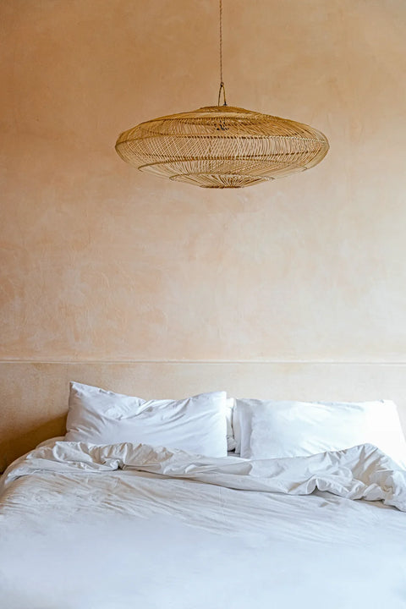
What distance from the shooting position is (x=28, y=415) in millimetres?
3816

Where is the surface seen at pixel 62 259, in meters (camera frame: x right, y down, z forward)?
(-0.78, -0.25, 3.87)

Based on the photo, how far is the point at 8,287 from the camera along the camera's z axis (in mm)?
3842

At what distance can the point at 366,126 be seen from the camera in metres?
3.93

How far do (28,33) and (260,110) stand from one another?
134 cm

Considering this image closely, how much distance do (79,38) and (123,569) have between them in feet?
9.54

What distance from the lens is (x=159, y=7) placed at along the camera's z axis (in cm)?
389

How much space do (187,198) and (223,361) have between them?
3.05 ft

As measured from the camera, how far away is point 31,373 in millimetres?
3811

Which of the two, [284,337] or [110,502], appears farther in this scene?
[284,337]

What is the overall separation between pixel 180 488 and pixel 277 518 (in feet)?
1.58

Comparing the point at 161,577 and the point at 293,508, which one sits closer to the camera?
the point at 161,577

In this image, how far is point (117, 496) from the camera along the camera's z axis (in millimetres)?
2758

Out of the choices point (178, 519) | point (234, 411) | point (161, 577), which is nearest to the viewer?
point (161, 577)

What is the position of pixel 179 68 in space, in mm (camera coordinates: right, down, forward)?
(-129, -1313, 3895)

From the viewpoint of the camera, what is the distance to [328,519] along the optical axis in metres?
2.50

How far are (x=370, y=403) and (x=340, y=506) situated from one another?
3.79 feet

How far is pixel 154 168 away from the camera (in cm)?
270

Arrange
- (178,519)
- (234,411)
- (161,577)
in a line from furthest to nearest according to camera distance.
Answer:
(234,411) → (178,519) → (161,577)

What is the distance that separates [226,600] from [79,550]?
531mm

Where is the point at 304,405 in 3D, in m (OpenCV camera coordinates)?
(0.52, 0.52, 3.63)

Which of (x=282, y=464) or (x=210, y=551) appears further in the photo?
(x=282, y=464)

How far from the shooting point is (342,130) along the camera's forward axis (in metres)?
3.93
